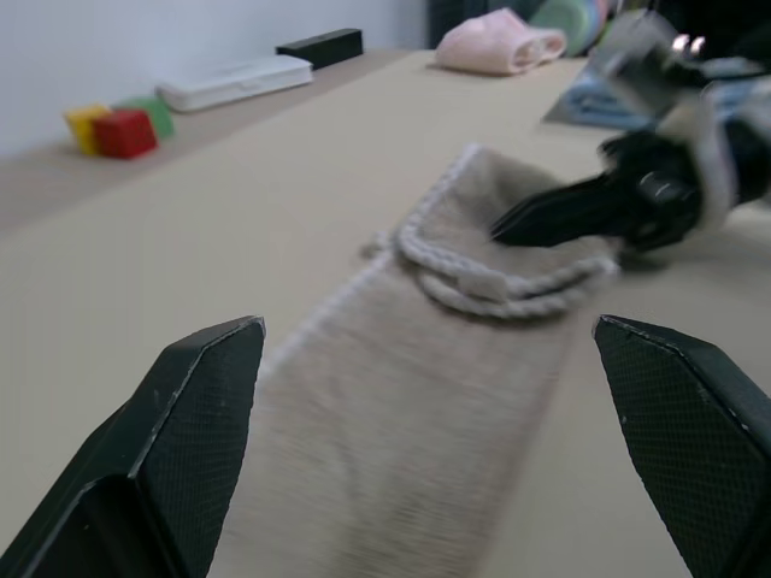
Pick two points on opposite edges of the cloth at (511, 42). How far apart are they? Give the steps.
Actual size ~ 17.6 cm
Opposite edges: (445, 37), (563, 47)
Size in the image = sqrt((563 - 445)**2 + (47 - 37)**2) = 118 px
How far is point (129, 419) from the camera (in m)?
0.062
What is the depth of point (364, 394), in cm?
19.2
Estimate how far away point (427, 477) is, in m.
0.163
